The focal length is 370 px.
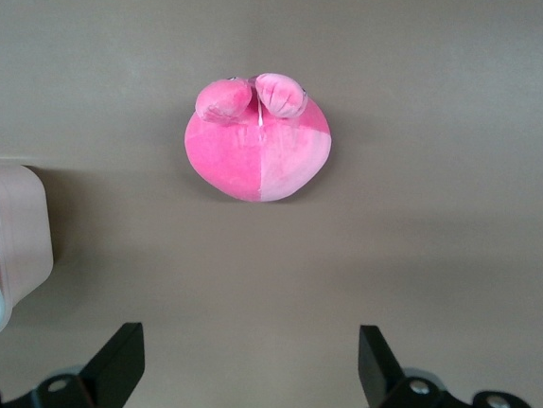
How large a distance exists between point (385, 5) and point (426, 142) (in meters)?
0.20

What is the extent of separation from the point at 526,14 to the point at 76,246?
75.1 cm

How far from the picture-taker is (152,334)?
0.62m

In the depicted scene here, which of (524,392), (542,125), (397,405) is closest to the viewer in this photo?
(397,405)

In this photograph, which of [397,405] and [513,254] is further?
[513,254]

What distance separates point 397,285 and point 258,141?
34.6 cm

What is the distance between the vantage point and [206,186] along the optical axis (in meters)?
0.56

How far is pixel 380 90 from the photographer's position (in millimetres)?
522

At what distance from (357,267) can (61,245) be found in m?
0.47

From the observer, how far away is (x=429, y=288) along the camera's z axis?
0.58 m

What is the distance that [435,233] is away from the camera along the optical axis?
563 mm

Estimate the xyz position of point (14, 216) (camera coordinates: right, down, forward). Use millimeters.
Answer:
(-330, 16, 474)

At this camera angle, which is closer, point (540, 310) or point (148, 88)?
point (148, 88)

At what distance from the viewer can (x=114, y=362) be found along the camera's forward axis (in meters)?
0.13

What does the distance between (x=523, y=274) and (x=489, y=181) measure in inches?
6.58

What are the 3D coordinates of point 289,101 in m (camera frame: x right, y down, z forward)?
(0.018, -0.100, 0.356)

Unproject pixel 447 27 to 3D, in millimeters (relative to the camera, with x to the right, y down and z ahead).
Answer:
(247, -246, 501)

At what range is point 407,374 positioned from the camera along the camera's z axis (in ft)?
2.02

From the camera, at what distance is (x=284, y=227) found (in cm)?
57.0

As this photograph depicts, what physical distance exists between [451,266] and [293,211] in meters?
0.27

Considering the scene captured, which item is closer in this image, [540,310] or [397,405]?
[397,405]

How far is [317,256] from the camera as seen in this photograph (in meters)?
0.58

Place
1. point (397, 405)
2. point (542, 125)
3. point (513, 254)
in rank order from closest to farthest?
point (397, 405) → point (542, 125) → point (513, 254)
